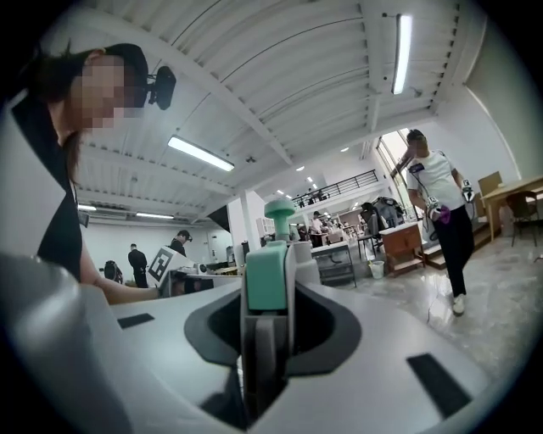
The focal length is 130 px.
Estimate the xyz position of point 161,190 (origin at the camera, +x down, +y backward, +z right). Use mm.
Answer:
(-686, -2615, -2930)

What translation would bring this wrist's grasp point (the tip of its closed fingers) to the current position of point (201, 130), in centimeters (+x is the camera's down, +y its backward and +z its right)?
(-137.1, -147.2, -112.5)

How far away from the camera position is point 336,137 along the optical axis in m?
2.327

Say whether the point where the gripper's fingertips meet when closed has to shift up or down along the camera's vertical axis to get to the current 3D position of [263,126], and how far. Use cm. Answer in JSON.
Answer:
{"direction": "up", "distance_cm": 149.0}

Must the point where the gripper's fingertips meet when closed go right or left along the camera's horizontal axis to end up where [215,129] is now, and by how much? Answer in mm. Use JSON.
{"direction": "left", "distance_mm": 915}

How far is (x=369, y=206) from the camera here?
2.525m

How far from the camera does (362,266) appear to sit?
2.028m

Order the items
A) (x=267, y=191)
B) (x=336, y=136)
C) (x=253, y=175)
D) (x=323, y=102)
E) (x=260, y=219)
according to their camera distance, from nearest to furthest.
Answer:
(x=323, y=102)
(x=336, y=136)
(x=253, y=175)
(x=260, y=219)
(x=267, y=191)

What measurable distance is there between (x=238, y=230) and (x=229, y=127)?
2.938m

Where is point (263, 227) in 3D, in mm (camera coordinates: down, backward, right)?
(412, -4849, -459)

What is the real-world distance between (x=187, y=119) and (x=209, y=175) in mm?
1527

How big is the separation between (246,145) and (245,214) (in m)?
1.725

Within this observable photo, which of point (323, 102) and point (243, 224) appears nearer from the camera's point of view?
point (323, 102)

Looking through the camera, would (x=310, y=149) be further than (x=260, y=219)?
No

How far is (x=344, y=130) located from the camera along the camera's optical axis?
2198 millimetres

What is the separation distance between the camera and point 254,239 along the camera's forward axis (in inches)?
125.60

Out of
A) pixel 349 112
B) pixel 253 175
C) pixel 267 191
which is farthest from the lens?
pixel 267 191

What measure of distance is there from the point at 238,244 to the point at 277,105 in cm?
356.4

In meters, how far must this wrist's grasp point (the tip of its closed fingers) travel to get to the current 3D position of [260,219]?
4.723

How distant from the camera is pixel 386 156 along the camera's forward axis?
4605mm

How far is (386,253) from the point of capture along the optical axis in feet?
5.910

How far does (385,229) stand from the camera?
213.4 centimetres

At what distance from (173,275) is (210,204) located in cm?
442.2

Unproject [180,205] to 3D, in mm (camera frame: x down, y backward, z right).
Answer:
(-372, -3620, -3120)

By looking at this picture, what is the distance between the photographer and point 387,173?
16.074ft

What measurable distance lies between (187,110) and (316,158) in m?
2.527

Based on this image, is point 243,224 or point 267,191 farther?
point 267,191
